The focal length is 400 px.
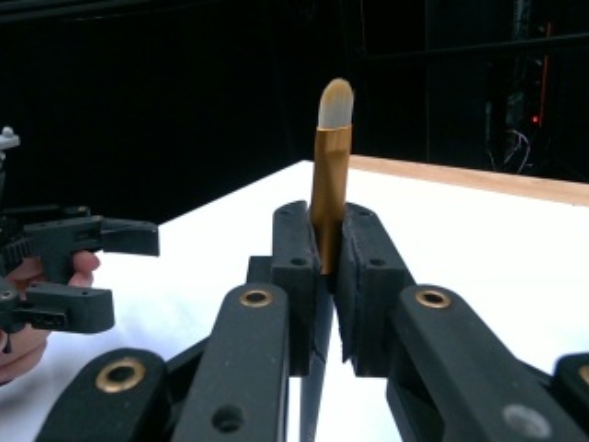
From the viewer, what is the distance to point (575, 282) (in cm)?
28.9

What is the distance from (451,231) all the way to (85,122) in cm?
96.1

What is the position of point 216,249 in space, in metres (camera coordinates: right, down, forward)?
(-0.088, 0.032, 0.448)

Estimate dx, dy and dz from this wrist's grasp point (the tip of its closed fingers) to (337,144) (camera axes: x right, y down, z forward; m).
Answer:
(0.003, -0.024, -0.022)

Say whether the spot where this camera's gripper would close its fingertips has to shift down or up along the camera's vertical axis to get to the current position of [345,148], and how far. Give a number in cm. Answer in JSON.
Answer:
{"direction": "up", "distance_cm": 2.3}

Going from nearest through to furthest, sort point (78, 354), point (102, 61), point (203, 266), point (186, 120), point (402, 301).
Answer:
point (402, 301), point (78, 354), point (203, 266), point (102, 61), point (186, 120)

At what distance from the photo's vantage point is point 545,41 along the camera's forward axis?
0.984 meters

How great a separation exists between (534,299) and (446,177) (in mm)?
293

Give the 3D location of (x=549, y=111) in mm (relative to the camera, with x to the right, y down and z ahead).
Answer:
(1148, -495, 1813)

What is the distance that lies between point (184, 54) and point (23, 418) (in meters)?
1.110

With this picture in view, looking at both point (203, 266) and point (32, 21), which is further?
point (32, 21)

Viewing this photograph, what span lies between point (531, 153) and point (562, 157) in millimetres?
121

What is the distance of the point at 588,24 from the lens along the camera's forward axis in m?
1.458

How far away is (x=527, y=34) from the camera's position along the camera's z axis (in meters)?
1.770

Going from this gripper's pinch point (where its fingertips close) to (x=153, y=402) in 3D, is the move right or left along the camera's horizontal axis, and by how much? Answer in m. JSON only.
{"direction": "left", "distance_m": 0.025}

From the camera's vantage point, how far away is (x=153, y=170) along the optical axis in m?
1.173

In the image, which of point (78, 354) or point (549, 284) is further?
point (78, 354)

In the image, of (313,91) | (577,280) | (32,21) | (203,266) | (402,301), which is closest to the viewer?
(402,301)

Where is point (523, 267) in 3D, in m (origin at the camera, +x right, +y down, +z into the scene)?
(0.179, 0.037, 0.315)

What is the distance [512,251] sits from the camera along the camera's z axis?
0.337 metres

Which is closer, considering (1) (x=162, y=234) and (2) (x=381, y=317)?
(2) (x=381, y=317)

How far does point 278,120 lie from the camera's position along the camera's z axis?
149.8cm

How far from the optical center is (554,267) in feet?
1.009

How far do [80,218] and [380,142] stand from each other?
1.474 metres

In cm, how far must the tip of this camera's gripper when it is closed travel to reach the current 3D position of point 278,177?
52.3

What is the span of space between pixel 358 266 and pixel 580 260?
1.018 feet

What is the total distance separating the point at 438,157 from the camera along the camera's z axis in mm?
1517
